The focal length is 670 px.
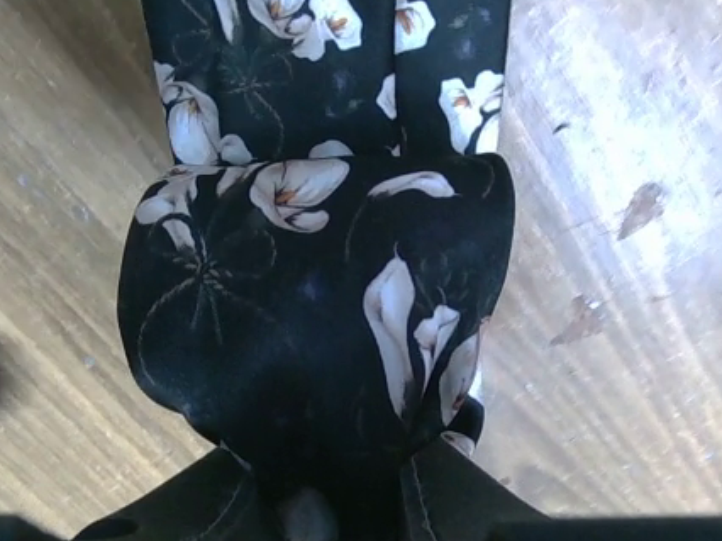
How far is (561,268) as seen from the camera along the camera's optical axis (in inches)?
5.76

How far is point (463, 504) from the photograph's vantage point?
80 millimetres

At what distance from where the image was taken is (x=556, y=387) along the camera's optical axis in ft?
0.519

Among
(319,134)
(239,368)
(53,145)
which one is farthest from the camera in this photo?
(53,145)

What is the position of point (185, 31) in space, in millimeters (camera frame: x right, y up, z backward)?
(-31, 41, -119)

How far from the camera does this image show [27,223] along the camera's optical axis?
0.153m

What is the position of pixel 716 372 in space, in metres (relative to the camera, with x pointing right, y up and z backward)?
(0.084, -0.024, -0.153)

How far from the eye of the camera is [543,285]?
0.486ft

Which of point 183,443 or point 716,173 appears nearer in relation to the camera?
point 716,173

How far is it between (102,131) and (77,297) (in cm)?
4.2

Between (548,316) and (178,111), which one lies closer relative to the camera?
(178,111)

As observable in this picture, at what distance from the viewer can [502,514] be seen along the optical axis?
0.252 feet

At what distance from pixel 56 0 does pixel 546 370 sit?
13.1 cm

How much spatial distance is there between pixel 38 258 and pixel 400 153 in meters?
0.091

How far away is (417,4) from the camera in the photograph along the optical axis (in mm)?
113

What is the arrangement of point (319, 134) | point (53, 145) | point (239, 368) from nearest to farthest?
point (239, 368)
point (319, 134)
point (53, 145)

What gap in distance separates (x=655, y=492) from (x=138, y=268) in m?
0.144

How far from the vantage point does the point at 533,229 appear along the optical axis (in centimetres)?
14.3

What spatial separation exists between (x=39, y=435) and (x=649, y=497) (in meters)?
0.163

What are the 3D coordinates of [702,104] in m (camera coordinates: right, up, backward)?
(0.067, 0.032, -0.131)

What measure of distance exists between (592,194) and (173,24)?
0.288 feet

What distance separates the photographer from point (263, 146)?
124mm

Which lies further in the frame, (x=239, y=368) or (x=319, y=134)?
(x=319, y=134)
